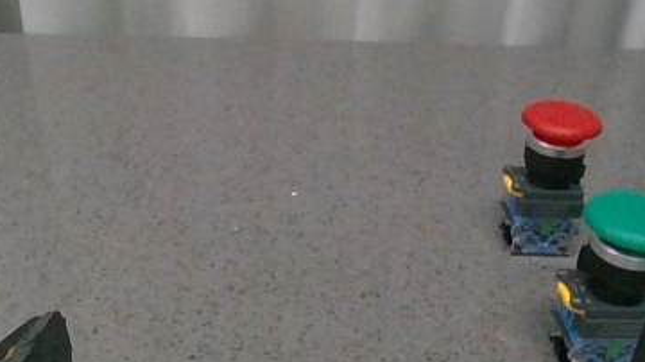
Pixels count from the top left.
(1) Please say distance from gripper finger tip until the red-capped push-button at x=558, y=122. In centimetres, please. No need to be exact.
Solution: 28
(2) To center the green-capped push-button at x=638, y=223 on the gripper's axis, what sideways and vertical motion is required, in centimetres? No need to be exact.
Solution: right: 13 / down: 8
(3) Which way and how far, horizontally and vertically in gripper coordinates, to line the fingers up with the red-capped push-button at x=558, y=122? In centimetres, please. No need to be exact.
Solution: right: 13 / down: 8
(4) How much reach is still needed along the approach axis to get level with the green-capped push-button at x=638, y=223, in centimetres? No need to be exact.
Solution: 15
